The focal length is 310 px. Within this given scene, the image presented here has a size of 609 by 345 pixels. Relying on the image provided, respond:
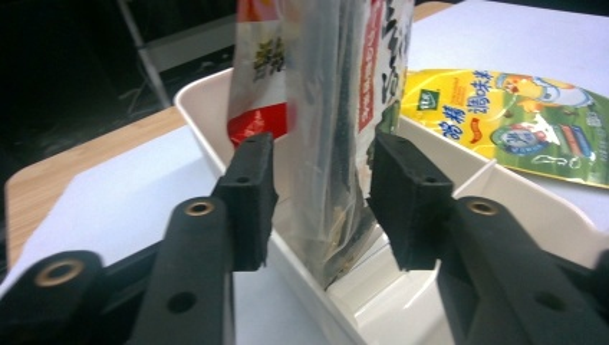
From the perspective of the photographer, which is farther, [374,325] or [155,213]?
[155,213]

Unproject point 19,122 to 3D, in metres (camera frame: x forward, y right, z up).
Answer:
(1.312, -1.210, 0.212)

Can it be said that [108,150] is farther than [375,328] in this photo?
Yes

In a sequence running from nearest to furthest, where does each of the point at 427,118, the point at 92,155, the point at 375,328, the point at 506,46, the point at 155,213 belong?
the point at 375,328, the point at 155,213, the point at 427,118, the point at 92,155, the point at 506,46

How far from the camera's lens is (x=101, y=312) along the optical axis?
0.060m

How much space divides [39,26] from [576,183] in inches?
65.24

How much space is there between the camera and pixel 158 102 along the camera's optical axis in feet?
5.416

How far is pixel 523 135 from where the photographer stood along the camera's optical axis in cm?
26.7

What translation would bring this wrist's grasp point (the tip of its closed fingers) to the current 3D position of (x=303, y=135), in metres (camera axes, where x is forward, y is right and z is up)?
(-0.005, -0.005, 0.007)

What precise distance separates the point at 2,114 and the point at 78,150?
1327 mm

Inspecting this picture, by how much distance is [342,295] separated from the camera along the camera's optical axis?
16.7cm

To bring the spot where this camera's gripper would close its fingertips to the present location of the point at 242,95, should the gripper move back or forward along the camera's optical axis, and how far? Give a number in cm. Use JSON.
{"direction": "forward", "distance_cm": 8.9}

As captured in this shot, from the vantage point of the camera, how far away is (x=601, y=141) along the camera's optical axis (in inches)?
9.64

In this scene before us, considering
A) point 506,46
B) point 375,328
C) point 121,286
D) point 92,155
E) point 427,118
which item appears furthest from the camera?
point 506,46

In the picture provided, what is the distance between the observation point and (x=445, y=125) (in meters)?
0.293

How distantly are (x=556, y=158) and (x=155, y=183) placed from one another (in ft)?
1.122

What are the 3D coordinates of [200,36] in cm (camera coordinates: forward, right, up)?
(158.8, -53.4, 69.6)

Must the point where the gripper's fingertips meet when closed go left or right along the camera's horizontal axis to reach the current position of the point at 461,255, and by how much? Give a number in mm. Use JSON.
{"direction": "right", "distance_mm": 31}

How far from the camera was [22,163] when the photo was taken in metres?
1.335

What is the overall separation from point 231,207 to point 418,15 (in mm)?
644

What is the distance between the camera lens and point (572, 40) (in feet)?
1.411

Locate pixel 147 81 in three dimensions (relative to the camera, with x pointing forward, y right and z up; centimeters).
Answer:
(156.7, -79.6, 46.3)

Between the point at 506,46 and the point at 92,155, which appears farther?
the point at 506,46

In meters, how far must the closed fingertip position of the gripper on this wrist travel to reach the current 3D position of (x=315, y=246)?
0.043

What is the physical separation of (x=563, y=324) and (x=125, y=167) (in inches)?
13.66

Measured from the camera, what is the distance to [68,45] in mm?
1275

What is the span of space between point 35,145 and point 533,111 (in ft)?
5.848
